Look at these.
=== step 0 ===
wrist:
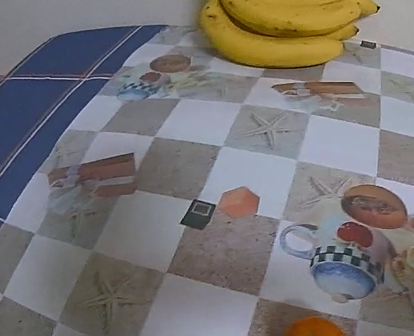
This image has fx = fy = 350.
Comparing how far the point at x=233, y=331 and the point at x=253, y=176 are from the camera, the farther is the point at x=253, y=176.
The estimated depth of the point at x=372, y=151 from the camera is 27.9 cm.
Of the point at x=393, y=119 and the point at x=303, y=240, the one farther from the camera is the point at x=393, y=119.
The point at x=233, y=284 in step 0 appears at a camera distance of 21.9 cm.
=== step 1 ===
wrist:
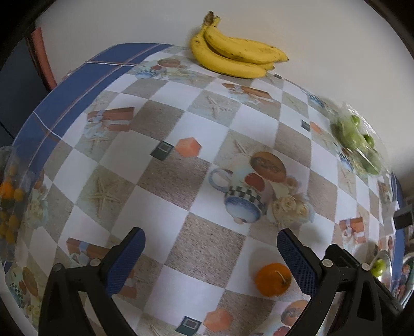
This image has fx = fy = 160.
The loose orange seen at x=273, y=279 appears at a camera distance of 11.6 cm.
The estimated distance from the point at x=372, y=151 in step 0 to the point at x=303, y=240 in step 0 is 11.0 cm.
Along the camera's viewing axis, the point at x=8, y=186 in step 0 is 32.6 cm out.
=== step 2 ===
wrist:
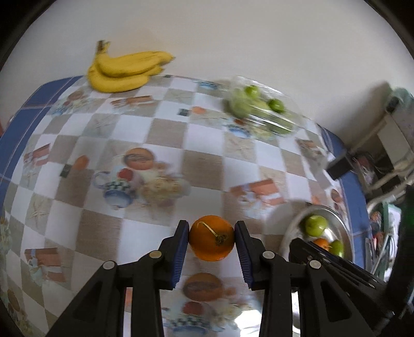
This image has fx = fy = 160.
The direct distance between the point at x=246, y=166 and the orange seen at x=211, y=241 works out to 18.1 cm.
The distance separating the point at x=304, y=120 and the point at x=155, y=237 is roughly 51.1 cm.
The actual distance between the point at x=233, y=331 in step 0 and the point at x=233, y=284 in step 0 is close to 3.2 cm.
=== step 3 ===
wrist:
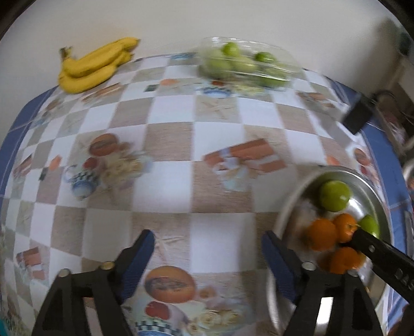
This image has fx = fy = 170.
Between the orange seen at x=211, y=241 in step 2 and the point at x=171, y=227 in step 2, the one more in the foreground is the orange seen at x=211, y=241 in step 2.
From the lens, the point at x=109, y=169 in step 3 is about 18.9 cm away.
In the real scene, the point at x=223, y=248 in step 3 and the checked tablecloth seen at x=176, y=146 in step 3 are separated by 12.9 cm, point to point.
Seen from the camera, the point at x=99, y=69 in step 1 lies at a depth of 24.7 cm.
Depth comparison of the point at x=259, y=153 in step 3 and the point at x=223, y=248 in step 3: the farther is the point at x=259, y=153 in step 3.
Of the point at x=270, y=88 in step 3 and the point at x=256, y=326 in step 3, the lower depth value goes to the point at x=256, y=326 in step 3.
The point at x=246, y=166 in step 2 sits 26.3 cm from the camera.
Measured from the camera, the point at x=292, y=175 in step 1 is 19.1 cm away.
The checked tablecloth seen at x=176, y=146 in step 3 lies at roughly 20.4 cm from the camera.
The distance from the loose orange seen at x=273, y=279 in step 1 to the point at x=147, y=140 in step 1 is 20.6 cm.
